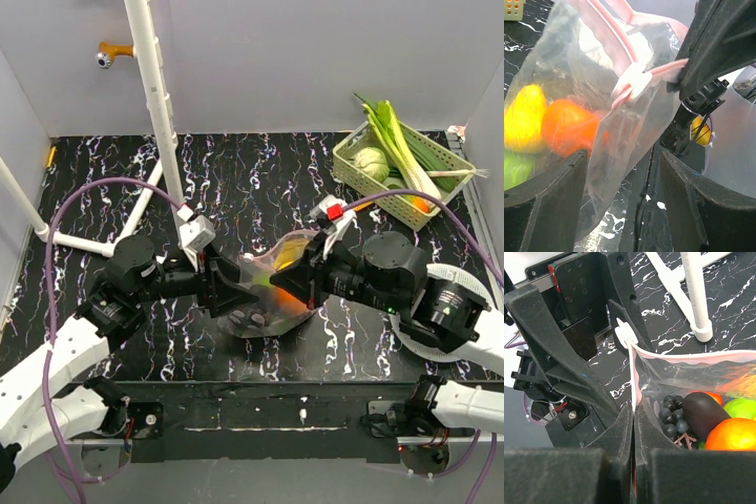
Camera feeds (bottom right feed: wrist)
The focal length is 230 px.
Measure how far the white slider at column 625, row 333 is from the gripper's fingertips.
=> 8.0 cm.
